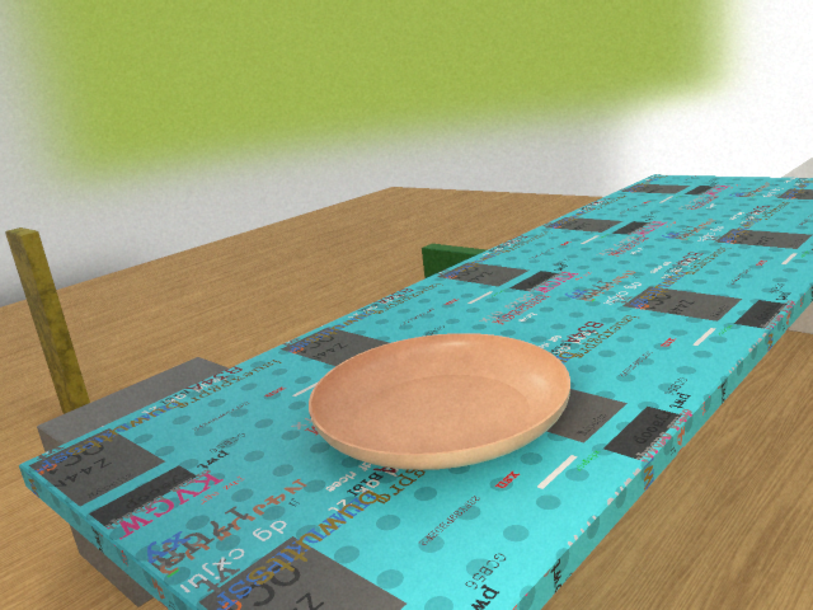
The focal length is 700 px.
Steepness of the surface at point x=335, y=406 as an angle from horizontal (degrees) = 30°
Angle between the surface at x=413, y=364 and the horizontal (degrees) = 30°
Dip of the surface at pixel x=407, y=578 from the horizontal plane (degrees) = 0°
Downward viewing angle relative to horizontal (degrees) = 20°
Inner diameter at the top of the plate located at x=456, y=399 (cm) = 26 cm
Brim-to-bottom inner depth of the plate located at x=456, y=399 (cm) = 3 cm
